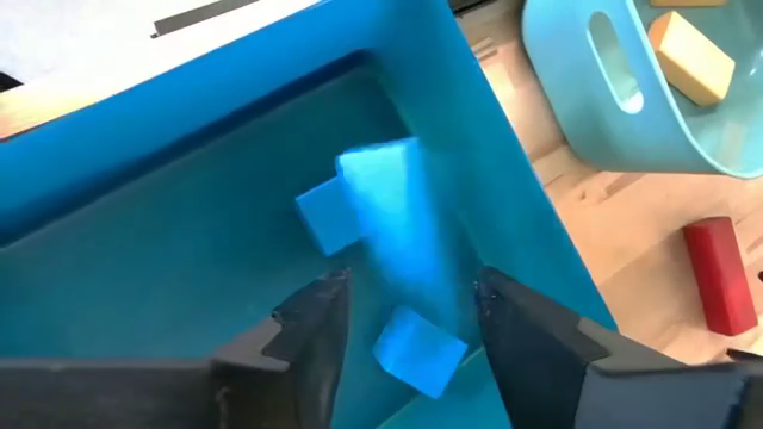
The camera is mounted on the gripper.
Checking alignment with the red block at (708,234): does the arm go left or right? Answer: Right.
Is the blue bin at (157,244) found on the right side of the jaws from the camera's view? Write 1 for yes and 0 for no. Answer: 0
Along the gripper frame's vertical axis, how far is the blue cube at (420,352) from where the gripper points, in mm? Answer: 62 millimetres down.
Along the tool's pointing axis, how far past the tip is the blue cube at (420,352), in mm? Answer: 48 millimetres.
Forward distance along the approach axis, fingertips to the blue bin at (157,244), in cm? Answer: 6.4 centimetres.
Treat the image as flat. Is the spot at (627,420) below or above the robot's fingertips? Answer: Below.
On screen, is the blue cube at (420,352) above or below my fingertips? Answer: Below.
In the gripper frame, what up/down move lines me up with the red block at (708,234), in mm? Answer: 38 millimetres down.
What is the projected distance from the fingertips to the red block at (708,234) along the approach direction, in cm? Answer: 13.1 centimetres.
